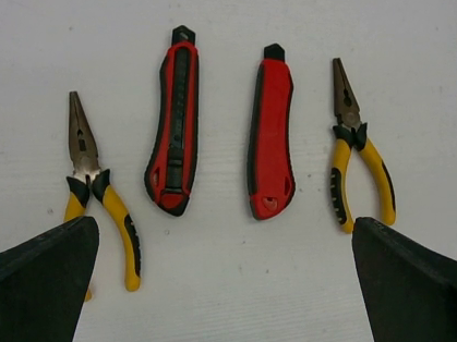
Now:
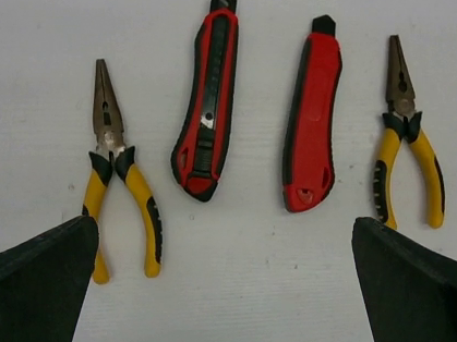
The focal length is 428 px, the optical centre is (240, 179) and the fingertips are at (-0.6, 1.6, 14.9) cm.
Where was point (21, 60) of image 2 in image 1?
out of view
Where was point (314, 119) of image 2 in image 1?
[272, 134]
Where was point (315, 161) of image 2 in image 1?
[277, 172]
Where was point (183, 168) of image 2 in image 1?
[156, 186]
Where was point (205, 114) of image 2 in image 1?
[173, 136]
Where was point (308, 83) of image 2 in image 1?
[264, 103]
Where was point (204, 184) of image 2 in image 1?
[177, 199]
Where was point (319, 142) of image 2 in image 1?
[278, 154]
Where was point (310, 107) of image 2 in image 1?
[268, 124]
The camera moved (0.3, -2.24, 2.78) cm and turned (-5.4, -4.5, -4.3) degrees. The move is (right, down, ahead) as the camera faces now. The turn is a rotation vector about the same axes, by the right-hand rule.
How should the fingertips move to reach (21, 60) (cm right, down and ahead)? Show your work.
Match in image 1: out of view, so can't triangulate
Estimated depth ~ 30.9 cm
Right of the camera ~ -16.0 cm
Down from the camera ~ -8.7 cm
Offset = (right, down, depth) - fingertips = (-16.0, -8.7, 30.9) - (-0.6, 1.6, 14.9) = (-15.4, -10.3, 16.0) cm
Between the fingers? no
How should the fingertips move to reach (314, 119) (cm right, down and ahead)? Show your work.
Match in image 1: (272, 134)
Lens distortion: small
Without the rotation = (272, 134) rotated by (5.4, 4.5, 4.3) degrees = (312, 96)
Shift in y = 96 - 119 = -23 px
Pixels from centre = 96 - 179 = -83 px
Depth = (focal length * move down - pixels from centre * move ahead) / shift = (428 * (-2.24) - (-83) * 2.78) / (-23) = (-958.72 - (-230.74)) / (-23) = -727.98 / (-23) = 31.7 cm
Right of the camera = (x - centre x) * depth / focal length = (314 - 240) * 31.7 / 428 = 5.5 cm
Down from the camera = (y - centre y) * depth / focal length = (119 - 179) * 31.7 / 428 = -4.4 cm
Offset = (right, down, depth) - fingertips = (5.5, -4.4, 31.7) - (-0.6, 1.6, 14.9) = (6.1, -6.0, 16.8) cm
Between the fingers? no
